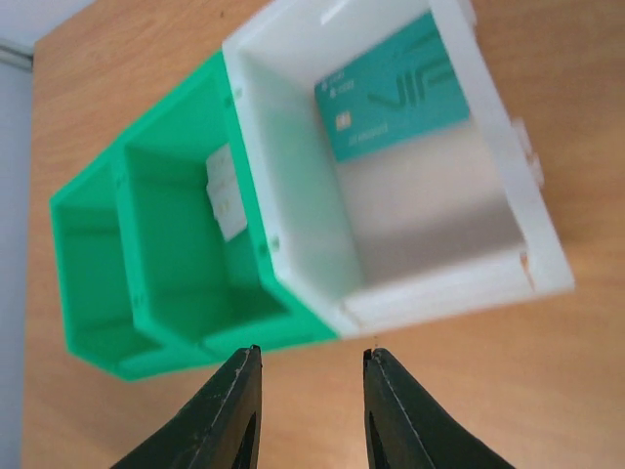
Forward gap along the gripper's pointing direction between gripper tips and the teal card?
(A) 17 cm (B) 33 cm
(A) 17 cm
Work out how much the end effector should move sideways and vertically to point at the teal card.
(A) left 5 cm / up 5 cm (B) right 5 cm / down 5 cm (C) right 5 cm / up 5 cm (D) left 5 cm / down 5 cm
(C) right 5 cm / up 5 cm
